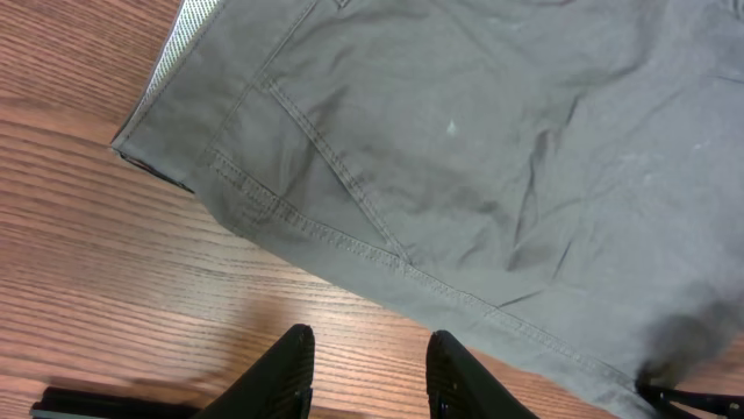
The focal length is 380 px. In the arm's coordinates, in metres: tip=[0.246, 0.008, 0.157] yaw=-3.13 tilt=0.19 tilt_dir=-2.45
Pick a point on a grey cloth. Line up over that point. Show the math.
Grey cloth: at (473, 151)
Spot straight below the gripper: (336, 185)
Gap right in the picture ≈ 0.089 m
Gap up in the picture ≈ 0.019 m
Picture right, in the arm's axes = (cos(yaw), sin(yaw)) = (cos(-3.13), sin(-3.13)) = (-1.000, -0.012)
Picture up, in the arm's axes = (-sin(yaw), cos(yaw)) = (0.012, -1.000)
Move = gap right · picture right + gap up · picture up = 0.089 · (-1.000, -0.012) + 0.019 · (0.012, -1.000) = (-0.089, -0.020) m
New position = tip + move = (0.246, 0.008) + (-0.089, -0.020) = (0.157, -0.012) m
Length of the move = √((-0.089)² + (-0.020)²) = 0.091 m
Lined up before moving (within 0.02 m)? 0.091 ≥ 0.02, so no
